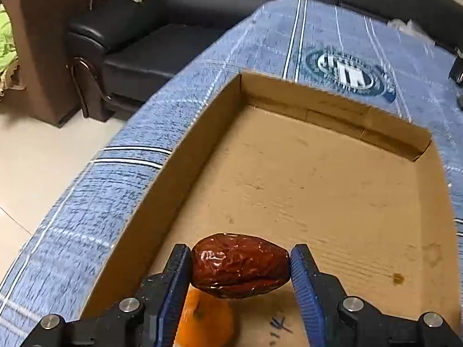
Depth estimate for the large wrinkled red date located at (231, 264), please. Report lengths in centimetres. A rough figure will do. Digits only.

10

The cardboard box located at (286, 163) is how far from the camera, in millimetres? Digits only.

226

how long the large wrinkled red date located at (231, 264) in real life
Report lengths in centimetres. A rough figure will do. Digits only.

4

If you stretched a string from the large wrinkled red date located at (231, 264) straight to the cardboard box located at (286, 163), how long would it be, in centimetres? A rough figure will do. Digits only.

14

